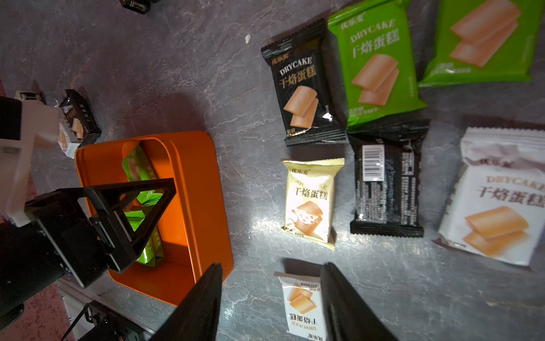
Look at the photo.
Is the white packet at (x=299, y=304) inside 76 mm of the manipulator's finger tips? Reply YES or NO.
NO

